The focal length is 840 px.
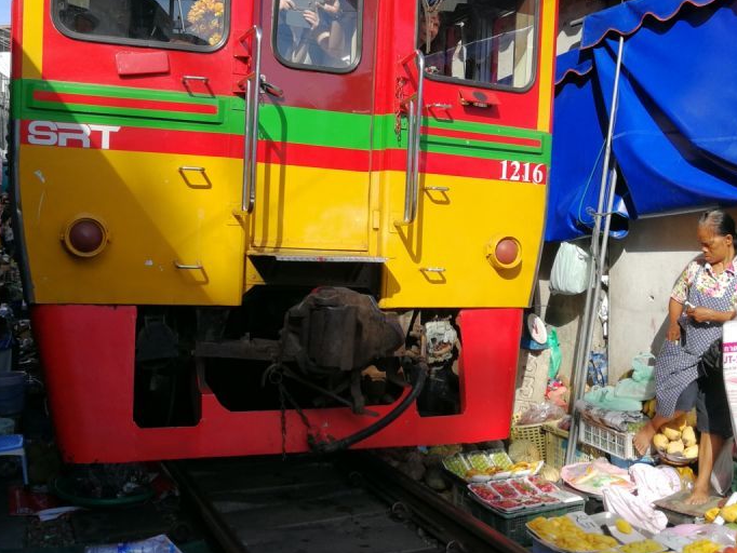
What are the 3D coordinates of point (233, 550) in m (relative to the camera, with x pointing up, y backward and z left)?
(-1.19, -3.71, 0.58)

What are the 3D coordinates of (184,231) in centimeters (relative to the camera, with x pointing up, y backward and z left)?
(22, -412, 89)

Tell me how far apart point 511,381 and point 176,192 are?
7.03 ft

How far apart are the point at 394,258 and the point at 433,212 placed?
0.34 metres

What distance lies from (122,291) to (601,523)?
2.74 m

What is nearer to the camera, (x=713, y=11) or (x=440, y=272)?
(x=440, y=272)

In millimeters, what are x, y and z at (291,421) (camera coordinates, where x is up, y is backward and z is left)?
(-740, -4334, 391)

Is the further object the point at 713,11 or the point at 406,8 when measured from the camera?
the point at 713,11

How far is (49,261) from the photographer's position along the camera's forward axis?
156 inches

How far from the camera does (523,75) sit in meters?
4.81

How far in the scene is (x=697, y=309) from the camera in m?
4.87

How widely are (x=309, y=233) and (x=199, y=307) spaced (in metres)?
0.67

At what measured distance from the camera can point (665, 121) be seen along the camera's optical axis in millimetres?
5912

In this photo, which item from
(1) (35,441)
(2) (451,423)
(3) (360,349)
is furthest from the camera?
(1) (35,441)

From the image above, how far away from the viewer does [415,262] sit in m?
4.47

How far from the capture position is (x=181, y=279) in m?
4.15

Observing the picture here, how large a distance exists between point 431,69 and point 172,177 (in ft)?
4.88

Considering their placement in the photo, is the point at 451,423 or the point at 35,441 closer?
the point at 451,423

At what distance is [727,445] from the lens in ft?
16.4

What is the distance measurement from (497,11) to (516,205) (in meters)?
1.12

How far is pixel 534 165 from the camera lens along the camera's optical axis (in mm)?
4832

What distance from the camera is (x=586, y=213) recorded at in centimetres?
652

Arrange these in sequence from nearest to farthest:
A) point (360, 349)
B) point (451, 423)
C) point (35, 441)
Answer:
point (360, 349)
point (451, 423)
point (35, 441)
